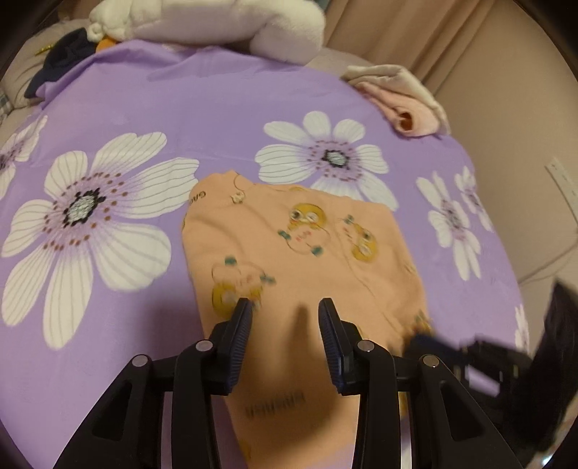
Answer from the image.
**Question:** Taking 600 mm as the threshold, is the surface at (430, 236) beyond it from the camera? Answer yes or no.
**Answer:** no

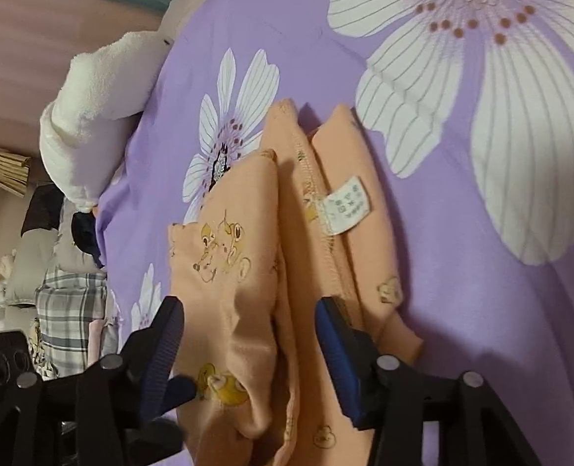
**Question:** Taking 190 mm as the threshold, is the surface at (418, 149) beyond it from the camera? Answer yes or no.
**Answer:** no

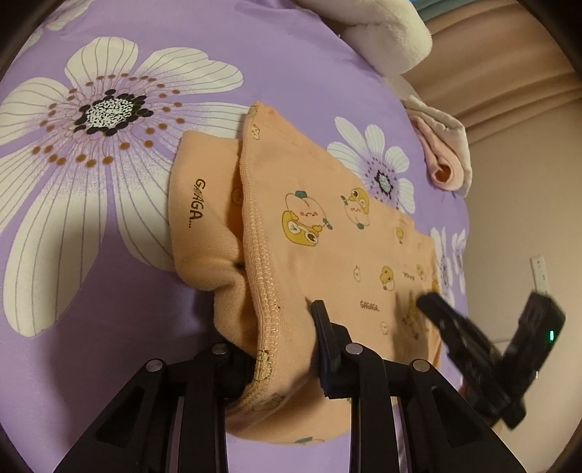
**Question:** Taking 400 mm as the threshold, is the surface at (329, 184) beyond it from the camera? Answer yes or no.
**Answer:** no

